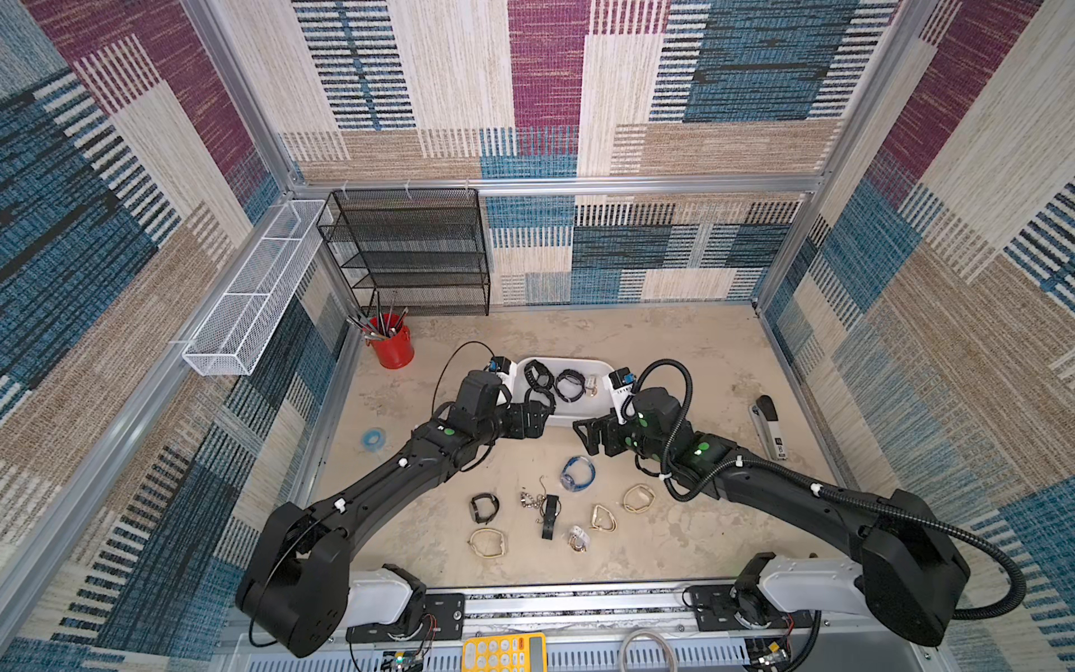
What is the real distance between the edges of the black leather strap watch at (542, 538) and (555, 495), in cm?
8.9
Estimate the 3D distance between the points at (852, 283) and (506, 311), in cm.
83.7
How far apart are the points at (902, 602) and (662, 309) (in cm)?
89.3
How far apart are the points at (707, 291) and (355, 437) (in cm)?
102.2
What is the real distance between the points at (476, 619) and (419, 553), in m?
0.16
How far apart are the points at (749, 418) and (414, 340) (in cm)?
87.6
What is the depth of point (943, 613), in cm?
42.1
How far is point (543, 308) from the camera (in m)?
1.27
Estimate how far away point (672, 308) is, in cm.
122.9
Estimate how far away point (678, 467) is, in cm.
61.7
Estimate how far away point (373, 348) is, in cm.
106.2
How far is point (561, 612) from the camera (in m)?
0.77
